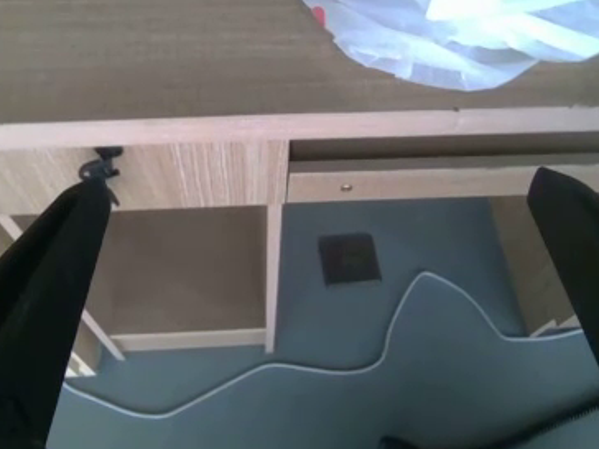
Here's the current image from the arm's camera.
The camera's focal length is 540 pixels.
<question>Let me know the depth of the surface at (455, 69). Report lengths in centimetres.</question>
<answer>About 38.5 centimetres.</answer>
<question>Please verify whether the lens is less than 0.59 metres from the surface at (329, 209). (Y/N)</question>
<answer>N.</answer>
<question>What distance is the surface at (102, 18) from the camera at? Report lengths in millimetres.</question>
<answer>About 418 millimetres.</answer>
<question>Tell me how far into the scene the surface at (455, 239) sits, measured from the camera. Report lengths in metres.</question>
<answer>About 1.138 metres.</answer>
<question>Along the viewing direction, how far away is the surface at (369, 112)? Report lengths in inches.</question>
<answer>About 15.2 inches.</answer>
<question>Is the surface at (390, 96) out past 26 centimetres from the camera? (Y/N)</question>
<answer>Y.</answer>
